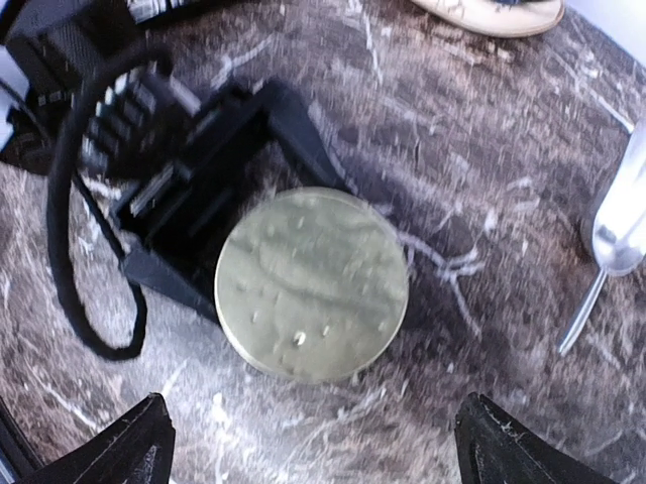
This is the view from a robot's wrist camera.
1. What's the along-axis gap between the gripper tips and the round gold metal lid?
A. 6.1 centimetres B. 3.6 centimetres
A
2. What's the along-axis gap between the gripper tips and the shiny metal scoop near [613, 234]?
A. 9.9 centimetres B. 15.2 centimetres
A
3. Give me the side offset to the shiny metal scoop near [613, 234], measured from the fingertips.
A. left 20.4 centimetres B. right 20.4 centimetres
B
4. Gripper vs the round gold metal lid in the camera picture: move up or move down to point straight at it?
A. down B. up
B
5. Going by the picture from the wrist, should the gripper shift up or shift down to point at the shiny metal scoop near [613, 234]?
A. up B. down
A
